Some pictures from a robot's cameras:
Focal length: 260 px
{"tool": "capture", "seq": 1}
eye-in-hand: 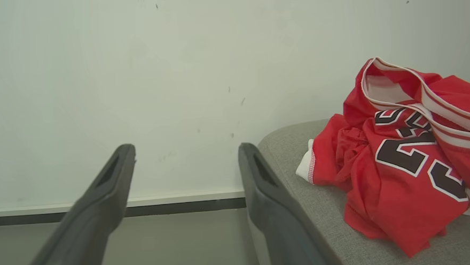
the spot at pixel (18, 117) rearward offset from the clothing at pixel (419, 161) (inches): 13.0
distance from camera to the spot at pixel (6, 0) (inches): 19.8
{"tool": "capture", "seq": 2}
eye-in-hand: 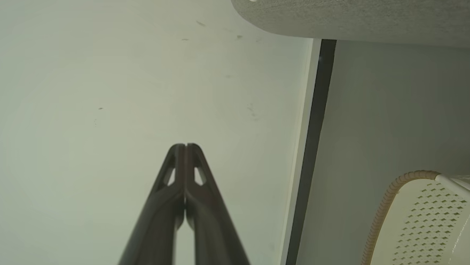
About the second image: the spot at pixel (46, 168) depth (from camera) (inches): 23.7
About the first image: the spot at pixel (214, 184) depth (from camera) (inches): 29.8
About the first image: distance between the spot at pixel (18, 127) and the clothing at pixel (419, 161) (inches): 32.9
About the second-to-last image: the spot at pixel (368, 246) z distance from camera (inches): 11.2
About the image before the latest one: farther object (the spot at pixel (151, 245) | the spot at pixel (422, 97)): spot at pixel (151, 245)
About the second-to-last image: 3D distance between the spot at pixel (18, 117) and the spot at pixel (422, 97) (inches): 32.5
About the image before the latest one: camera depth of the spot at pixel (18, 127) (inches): 24.3
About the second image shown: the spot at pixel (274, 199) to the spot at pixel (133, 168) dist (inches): 17.0
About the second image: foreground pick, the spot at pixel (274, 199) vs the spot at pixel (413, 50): spot at pixel (413, 50)
